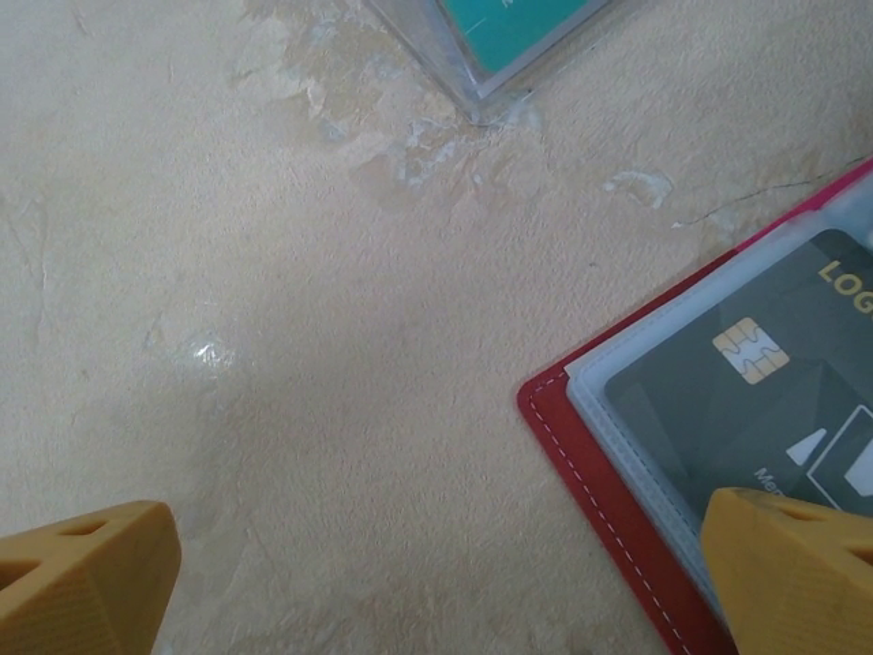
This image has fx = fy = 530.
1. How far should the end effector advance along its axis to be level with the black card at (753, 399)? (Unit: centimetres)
About 1.3 centimetres.
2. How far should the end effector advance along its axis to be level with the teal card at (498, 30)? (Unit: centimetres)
About 8.2 centimetres.
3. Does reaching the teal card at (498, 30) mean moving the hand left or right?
Right.
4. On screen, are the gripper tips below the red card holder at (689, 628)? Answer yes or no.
No.
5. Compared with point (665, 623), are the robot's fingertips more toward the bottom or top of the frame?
Top.
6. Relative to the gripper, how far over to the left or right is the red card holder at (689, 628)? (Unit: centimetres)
Right: 4.8 centimetres.
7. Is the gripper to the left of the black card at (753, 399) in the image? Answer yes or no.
Yes.
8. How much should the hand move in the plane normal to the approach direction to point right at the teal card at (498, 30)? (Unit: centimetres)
Right: 1.5 centimetres, up: 8.0 centimetres.
